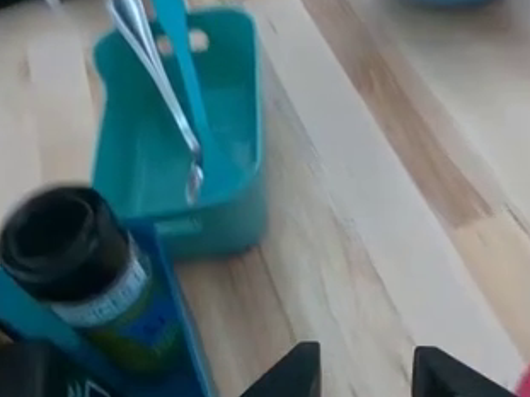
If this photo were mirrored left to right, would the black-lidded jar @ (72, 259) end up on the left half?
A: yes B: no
B
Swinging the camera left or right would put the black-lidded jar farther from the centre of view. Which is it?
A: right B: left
A
